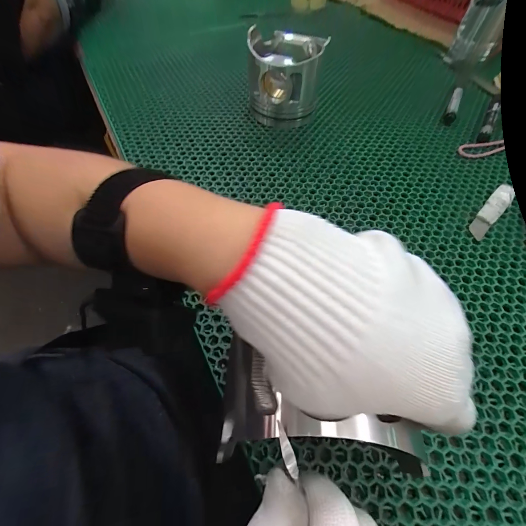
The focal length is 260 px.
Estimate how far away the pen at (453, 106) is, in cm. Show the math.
Edge pixels: (461, 87), (445, 126)
True size across the line of sight ≈ 7.0 cm
Size in pixels = √((461 - 445)² + (126 - 87)²) = 42 px
Depth = focal length · true size / size in pixels = 260 · 7.0 / 42 = 43.3 cm
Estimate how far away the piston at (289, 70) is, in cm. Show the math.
Edge pixels: (287, 31), (287, 129)
True size across the line of sight ≈ 15.0 cm
Size in pixels = 129 - 31 = 98 px
Depth = focal length · true size / size in pixels = 260 · 15.0 / 98 = 39.8 cm
